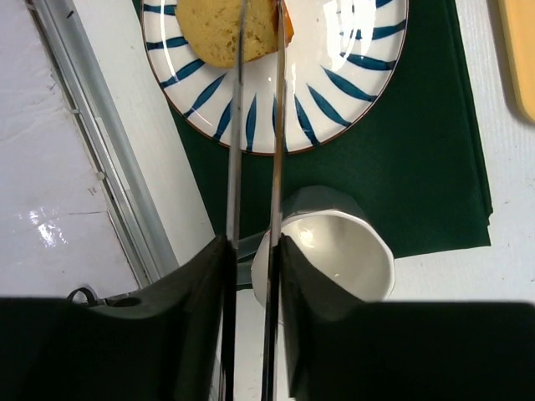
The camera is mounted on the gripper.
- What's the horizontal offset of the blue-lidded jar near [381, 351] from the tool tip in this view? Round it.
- Blue-lidded jar not found.
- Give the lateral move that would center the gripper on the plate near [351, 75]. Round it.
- 7 cm to the right.
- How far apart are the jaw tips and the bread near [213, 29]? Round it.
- Approximately 17 cm.
